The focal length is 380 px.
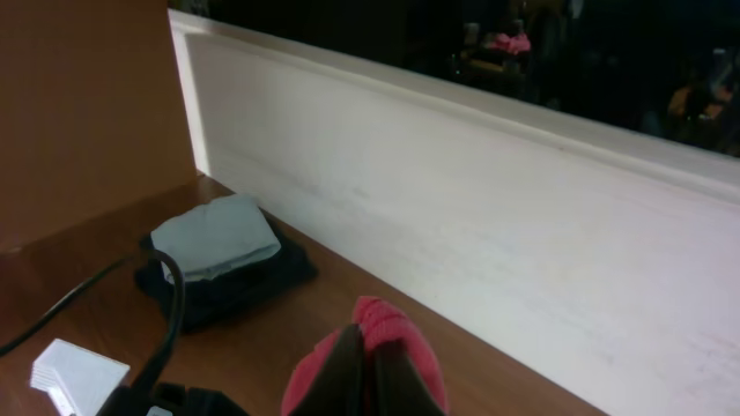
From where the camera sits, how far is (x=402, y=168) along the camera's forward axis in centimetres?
60.6

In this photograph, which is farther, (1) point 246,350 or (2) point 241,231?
(2) point 241,231

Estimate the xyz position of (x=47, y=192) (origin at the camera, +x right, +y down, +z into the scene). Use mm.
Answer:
(-639, -30, 745)

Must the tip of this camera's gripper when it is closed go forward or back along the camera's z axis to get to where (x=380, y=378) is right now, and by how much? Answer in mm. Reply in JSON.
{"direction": "back", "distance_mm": 29}

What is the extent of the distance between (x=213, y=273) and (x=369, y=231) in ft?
0.950

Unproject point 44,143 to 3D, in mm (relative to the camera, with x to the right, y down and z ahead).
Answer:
(-619, -122, 713)

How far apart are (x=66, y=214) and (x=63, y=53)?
1.060 ft

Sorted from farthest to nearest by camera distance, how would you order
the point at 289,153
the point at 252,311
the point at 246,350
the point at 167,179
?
1. the point at 167,179
2. the point at 289,153
3. the point at 252,311
4. the point at 246,350

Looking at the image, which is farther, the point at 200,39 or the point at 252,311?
the point at 200,39

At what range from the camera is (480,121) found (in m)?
0.496

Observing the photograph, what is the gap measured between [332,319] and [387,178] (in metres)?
0.265

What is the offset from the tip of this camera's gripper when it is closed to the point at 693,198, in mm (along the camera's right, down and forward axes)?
(341, -44, 293)

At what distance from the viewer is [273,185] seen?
85.2 cm

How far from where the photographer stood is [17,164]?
693mm

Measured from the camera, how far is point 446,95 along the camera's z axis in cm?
51.8

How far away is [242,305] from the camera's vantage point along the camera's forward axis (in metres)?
0.640

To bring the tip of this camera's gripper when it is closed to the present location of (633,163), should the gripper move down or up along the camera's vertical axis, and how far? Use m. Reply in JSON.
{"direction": "up", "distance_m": 0.083}

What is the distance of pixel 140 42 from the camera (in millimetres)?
780

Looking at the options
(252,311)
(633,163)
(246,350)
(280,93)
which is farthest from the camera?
(280,93)

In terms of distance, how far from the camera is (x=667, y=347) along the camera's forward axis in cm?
46.3

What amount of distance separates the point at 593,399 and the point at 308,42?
0.760 m

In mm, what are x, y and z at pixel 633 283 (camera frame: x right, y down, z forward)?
(328, 94, 458)

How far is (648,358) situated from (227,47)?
0.874 m

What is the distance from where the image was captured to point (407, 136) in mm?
575

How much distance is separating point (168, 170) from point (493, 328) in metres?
0.823

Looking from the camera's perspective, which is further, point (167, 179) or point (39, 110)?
point (167, 179)

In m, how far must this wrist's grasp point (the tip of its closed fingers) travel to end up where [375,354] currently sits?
0.019
